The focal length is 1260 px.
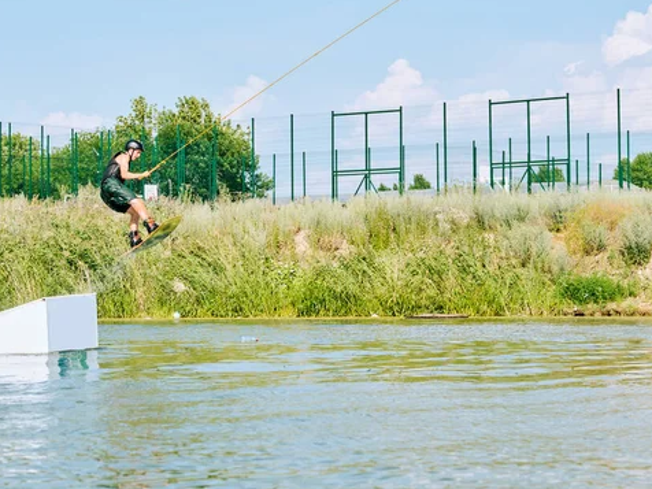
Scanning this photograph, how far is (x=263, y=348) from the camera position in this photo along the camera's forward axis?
17.8 m

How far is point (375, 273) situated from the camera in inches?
1069

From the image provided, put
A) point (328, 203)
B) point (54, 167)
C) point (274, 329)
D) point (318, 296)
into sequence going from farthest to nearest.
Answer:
point (54, 167), point (328, 203), point (318, 296), point (274, 329)

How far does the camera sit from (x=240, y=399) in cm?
1138

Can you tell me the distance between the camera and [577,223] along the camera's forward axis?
30.2 meters

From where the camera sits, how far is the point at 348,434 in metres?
9.06

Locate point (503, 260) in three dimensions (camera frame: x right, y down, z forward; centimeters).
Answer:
(395, 37, 2817)

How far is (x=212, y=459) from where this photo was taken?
808 cm

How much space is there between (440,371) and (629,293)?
46.0 ft

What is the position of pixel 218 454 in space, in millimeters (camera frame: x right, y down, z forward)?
(-706, 1376, 8294)

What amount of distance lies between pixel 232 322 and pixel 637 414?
16.0m

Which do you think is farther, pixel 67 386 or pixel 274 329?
pixel 274 329

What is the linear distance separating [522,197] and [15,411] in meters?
22.1

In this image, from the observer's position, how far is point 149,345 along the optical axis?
18.7 metres

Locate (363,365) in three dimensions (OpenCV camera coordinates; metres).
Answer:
(0.44, 1.41, 14.81)

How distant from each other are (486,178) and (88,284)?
62.9ft

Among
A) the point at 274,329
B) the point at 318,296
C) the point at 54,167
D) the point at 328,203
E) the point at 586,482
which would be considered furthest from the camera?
the point at 54,167

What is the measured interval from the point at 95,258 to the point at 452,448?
21.6 metres

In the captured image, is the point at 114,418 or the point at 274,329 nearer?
the point at 114,418

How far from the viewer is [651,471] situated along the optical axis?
749 centimetres

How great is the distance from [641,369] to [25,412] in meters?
6.85

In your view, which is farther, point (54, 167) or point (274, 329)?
point (54, 167)

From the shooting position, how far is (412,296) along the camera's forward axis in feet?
87.4
